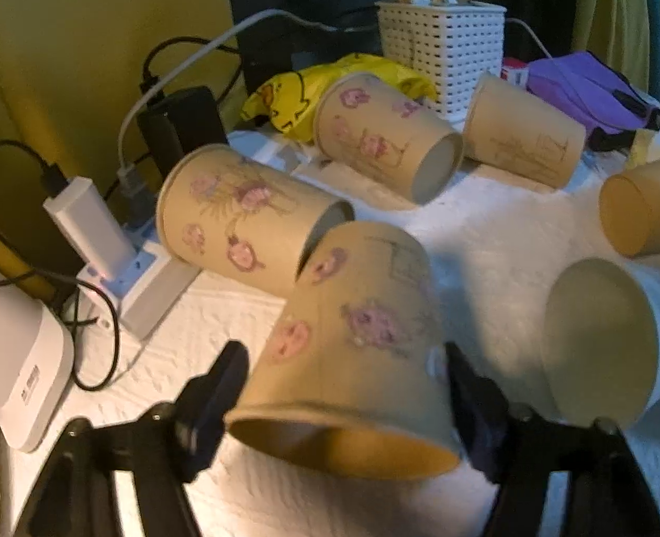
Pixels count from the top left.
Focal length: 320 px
Question: Depth estimate for point 264,66, please. Roughly is fine.
Answer: Maybe 24 centimetres.

Question: What's nearer the camera in this picture, point 142,116 or point 364,435?
Answer: point 364,435

Question: Of the two, point 223,53 and point 496,68, which is closest to the camera?
Answer: Closer: point 223,53

Question: Is it more than 10 centimetres from the camera to point 549,236?
Answer: yes

Question: what is distance of point 103,148 to the camera
Roughly is fine.
Answer: The camera is 16 centimetres from point 103,148.

